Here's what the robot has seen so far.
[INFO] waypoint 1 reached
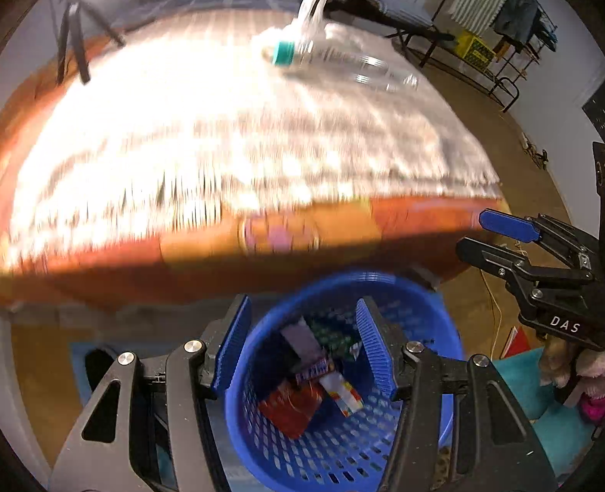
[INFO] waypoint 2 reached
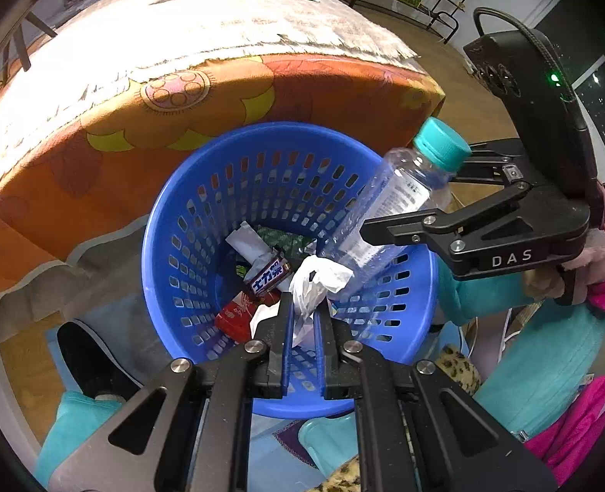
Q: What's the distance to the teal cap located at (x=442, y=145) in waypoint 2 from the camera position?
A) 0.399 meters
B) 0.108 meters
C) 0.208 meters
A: B
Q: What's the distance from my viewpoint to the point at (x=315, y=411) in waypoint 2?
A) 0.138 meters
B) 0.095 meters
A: A
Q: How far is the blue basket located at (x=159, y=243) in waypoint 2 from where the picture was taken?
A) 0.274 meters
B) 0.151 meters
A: B
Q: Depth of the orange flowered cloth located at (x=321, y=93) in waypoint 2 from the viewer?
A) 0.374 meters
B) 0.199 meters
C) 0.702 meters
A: B
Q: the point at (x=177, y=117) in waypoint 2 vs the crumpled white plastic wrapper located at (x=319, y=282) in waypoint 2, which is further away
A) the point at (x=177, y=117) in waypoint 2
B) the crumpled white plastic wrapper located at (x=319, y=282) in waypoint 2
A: A
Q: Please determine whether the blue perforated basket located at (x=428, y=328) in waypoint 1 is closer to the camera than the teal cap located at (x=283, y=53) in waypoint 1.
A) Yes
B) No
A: B
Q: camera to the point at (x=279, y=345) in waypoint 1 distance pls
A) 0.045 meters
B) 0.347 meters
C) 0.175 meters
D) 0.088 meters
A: B
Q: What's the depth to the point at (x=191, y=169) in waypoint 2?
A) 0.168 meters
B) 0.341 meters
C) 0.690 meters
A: A
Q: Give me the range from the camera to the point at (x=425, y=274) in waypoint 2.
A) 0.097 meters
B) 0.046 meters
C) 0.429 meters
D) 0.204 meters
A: D
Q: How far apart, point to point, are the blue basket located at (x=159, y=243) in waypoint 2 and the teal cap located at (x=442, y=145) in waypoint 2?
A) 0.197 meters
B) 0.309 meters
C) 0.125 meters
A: A
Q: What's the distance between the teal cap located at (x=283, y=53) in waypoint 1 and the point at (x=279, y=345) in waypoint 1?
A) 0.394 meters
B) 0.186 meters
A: A
